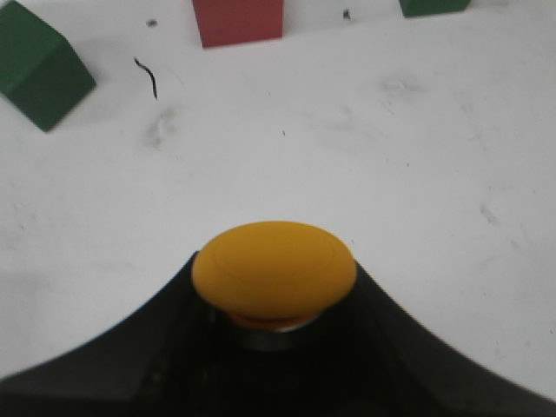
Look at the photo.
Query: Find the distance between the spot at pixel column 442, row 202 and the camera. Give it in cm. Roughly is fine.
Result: 28
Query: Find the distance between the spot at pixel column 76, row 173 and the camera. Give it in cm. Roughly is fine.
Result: 28
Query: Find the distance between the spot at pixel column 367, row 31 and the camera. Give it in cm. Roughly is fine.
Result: 32
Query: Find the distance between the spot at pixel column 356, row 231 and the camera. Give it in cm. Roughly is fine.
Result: 27
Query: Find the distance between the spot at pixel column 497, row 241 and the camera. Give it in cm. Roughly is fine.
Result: 27
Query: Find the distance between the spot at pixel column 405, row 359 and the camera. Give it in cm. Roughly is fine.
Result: 7
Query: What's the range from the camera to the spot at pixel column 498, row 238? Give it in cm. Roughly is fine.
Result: 28
